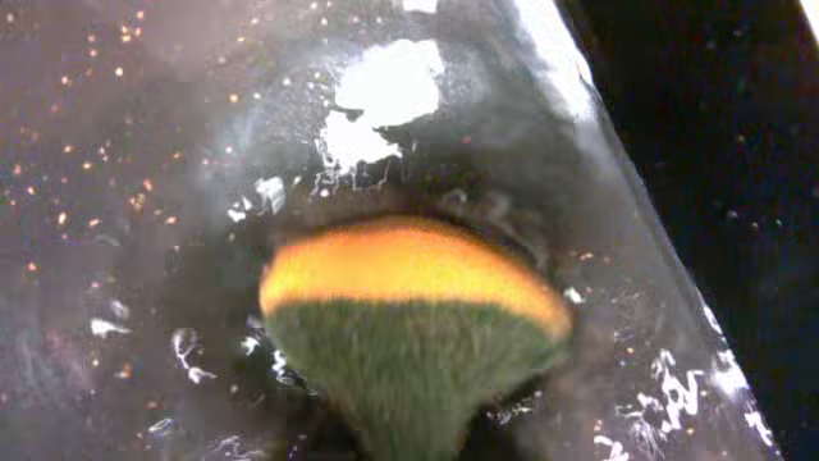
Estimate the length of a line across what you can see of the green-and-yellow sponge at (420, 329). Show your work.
True size ≈ 4.4 cm
Edge pixels: (327, 232), (488, 400)
Size in pixels = √((488 - 327)² + (400 - 232)²) = 233 px
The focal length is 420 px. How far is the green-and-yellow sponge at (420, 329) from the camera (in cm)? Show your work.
Distance = focal length · true size / size in pixels = 420 · 4.4 / 233 = 7.9 cm
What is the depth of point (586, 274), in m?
0.09
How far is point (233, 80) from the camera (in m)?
0.09
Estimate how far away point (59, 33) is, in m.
0.09
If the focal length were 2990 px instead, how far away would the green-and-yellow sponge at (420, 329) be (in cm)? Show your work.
Distance = focal length · true size / size in pixels = 2990 · 4.4 / 233 = 56.5 cm
